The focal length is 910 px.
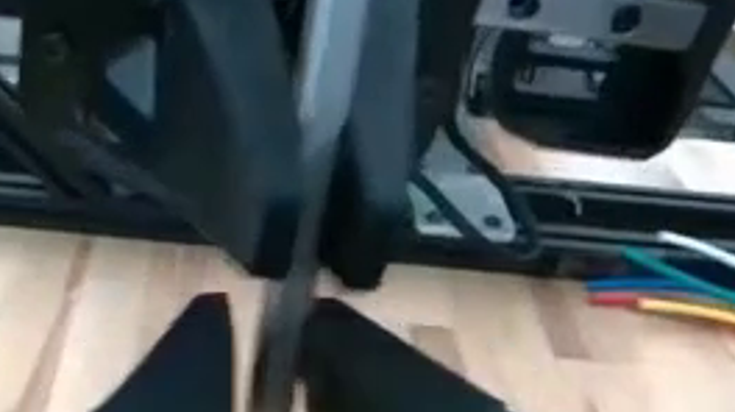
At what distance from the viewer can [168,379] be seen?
0.259 ft

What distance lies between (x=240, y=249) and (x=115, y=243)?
370 millimetres

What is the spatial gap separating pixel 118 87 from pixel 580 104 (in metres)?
0.099

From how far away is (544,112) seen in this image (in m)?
0.191

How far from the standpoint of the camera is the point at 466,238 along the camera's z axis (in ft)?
1.561

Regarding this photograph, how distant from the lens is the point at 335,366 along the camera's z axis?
89mm

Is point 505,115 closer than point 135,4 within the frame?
No

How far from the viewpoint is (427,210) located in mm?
486

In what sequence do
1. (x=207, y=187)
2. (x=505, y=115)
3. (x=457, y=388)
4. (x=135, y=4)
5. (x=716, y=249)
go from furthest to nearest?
(x=716, y=249), (x=505, y=115), (x=135, y=4), (x=207, y=187), (x=457, y=388)

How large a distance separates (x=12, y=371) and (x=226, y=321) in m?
0.301

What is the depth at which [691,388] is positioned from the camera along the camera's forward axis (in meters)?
0.437

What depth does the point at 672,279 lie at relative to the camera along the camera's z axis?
485mm

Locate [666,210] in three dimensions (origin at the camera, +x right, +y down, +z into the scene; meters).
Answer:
(0.161, 0.002, 0.539)

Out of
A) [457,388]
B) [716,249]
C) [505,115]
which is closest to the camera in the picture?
[457,388]

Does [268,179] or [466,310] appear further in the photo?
[466,310]

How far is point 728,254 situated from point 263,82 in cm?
46.2

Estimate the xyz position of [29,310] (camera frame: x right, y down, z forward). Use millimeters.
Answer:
(-154, 48, 391)

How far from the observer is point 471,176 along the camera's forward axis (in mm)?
515

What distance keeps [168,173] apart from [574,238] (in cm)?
40.0

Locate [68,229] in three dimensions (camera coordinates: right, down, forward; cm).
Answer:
(-15.5, 1.3, 44.8)

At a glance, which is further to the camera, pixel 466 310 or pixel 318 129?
pixel 466 310

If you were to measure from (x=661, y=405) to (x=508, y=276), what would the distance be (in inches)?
3.87

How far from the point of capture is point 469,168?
0.522 metres
